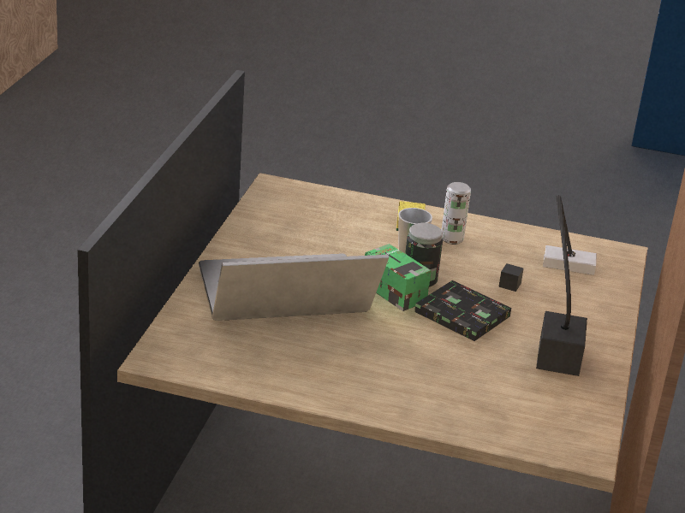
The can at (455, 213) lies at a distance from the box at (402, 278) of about 1.0 feet.
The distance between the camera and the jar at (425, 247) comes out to 9.3 feet.
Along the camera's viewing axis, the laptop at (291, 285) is 8.7 feet out.
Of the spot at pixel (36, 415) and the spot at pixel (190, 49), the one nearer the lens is the spot at pixel (36, 415).
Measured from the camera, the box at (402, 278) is 9.1 feet away.
